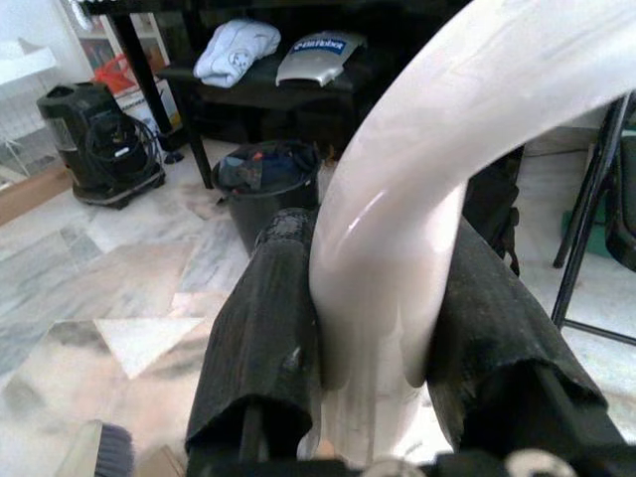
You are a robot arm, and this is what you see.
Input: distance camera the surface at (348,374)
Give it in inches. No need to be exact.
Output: 3 inches
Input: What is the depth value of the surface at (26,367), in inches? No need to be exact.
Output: 37 inches
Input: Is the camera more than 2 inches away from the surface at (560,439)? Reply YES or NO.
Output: YES
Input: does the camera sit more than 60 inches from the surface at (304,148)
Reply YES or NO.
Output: NO
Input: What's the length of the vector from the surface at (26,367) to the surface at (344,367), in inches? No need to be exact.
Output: 45 inches
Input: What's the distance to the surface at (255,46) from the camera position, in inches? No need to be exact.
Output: 42 inches
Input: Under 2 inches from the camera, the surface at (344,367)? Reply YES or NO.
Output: NO
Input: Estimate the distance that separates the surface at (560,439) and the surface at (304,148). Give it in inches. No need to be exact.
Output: 39 inches
